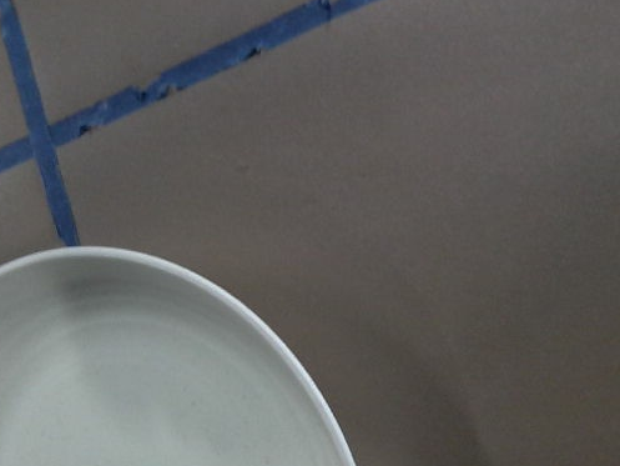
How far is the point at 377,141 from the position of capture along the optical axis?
0.198 metres

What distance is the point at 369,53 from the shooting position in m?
0.199

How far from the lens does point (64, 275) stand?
21.5cm

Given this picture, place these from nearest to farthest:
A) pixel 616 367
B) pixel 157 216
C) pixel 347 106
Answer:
1. pixel 616 367
2. pixel 347 106
3. pixel 157 216

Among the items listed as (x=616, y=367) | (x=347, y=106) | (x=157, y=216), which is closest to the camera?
(x=616, y=367)

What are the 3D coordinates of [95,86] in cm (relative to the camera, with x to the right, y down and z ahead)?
(-8.5, -5.8, 23.1)

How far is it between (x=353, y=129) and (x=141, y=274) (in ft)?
0.303

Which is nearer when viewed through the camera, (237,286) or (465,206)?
(465,206)

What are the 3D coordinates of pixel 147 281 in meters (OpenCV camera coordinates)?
(-0.059, 0.018, 0.212)

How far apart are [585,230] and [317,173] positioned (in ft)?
0.293

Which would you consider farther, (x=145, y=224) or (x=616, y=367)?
(x=145, y=224)

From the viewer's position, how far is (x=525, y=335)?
7.17 inches

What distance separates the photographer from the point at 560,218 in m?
0.180

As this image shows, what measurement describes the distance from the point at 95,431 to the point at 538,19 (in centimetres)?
21.7

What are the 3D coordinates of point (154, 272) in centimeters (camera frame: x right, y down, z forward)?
(-5.6, 1.4, 20.9)

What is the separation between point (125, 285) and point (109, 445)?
0.208 feet

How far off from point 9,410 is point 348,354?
5.64 inches

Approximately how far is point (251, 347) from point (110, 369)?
0.060 meters

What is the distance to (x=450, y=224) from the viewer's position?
0.623 feet

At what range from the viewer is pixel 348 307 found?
0.653 ft

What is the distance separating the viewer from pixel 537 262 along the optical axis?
18.2 cm

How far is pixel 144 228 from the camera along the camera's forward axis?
0.732 feet

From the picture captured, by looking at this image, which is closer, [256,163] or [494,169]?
[494,169]
